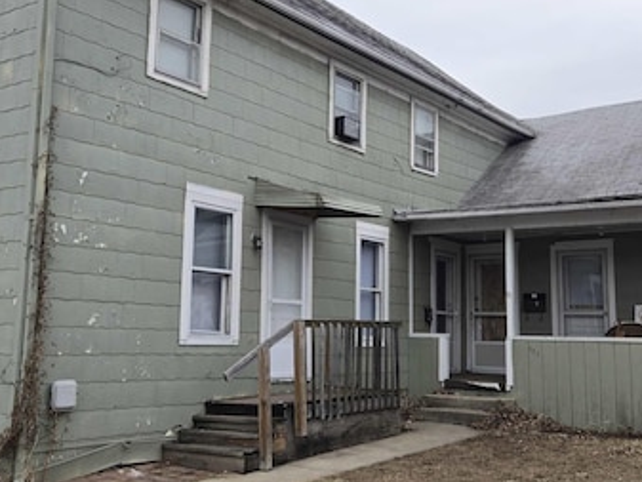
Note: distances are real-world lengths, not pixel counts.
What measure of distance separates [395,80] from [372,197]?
6.42 feet

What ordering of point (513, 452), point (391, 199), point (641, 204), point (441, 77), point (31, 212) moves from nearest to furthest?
point (31, 212)
point (513, 452)
point (641, 204)
point (391, 199)
point (441, 77)

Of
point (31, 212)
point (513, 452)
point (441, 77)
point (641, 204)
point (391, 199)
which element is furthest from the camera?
point (441, 77)

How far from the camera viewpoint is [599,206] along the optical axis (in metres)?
10.6

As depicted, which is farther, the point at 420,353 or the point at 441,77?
the point at 441,77

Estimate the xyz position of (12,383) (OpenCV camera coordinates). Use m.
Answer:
(-2.65, 1.22, 6.84)

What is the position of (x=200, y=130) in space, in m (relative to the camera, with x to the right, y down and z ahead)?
(-1.35, -1.24, 8.84)

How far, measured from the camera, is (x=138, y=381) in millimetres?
7860

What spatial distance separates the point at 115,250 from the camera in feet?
25.3

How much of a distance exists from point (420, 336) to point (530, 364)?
192 centimetres

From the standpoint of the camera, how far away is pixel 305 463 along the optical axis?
7.86m

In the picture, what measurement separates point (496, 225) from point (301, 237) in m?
3.08

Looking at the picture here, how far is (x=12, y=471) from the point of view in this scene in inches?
269

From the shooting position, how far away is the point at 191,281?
857 cm

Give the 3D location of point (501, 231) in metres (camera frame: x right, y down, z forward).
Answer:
(2.87, -0.16, 12.55)

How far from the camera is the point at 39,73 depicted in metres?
7.17

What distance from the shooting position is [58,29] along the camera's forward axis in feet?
24.1

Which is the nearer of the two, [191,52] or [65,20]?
[65,20]

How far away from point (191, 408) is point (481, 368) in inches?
260

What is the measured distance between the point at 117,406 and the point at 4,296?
4.98 feet

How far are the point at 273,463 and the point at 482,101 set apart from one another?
955 centimetres

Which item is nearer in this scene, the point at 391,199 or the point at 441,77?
the point at 391,199

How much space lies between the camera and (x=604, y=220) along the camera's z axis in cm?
1071
